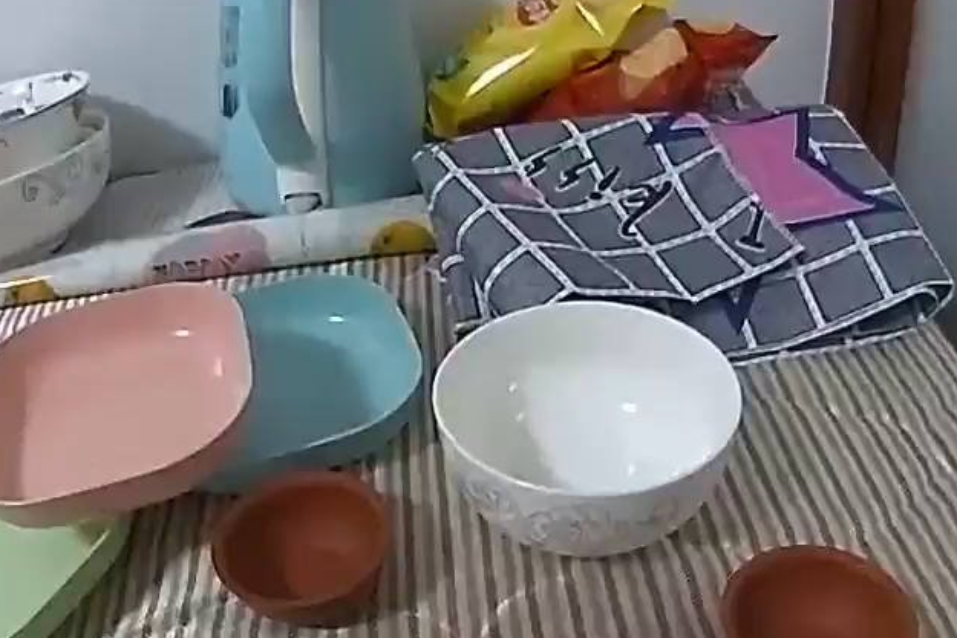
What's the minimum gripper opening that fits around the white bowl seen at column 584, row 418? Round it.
Best guess: 12cm.
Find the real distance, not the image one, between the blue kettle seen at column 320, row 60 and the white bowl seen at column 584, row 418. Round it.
Estimated: 29cm.
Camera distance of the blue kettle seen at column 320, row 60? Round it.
The blue kettle seen at column 320, row 60 sits about 52cm away.
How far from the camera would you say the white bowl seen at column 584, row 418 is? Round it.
41cm or so.
